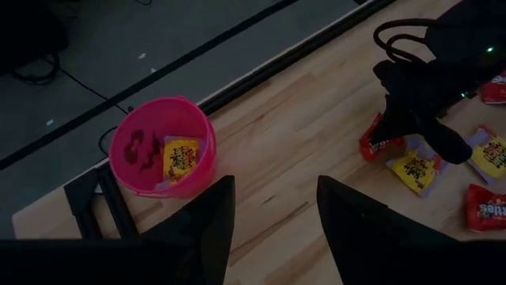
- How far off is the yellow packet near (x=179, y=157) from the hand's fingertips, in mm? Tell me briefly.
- approx 343 mm
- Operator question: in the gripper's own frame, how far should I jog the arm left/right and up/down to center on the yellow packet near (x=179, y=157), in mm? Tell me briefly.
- You'd move 136 mm left and 109 mm down.
